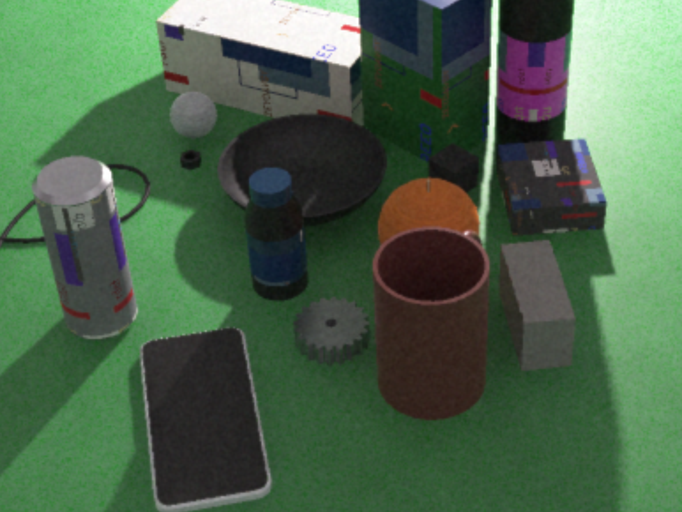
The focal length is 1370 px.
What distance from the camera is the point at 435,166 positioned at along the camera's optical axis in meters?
1.101

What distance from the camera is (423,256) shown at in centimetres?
92.9

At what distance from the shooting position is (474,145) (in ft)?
3.790

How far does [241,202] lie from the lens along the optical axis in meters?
1.064

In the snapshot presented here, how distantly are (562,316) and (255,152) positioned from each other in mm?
330

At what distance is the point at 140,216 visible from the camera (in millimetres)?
1109

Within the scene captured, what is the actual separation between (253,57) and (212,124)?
0.219ft

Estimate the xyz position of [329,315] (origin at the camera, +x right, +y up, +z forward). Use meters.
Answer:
(-0.008, -0.043, 0.989)

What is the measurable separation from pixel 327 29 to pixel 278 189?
25.2 cm

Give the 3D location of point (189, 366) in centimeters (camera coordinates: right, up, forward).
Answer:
(-10.6, -7.8, 96.9)

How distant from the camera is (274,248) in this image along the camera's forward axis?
99.2cm

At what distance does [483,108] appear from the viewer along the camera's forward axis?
3.736 ft

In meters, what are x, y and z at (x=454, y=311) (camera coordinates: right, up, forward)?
(0.072, -0.035, 0.866)

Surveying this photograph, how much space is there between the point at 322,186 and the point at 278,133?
65 millimetres

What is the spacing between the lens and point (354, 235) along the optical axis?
1079 millimetres

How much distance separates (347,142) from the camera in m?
1.140

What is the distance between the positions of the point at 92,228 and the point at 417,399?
249 millimetres

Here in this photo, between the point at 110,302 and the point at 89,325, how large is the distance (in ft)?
0.084
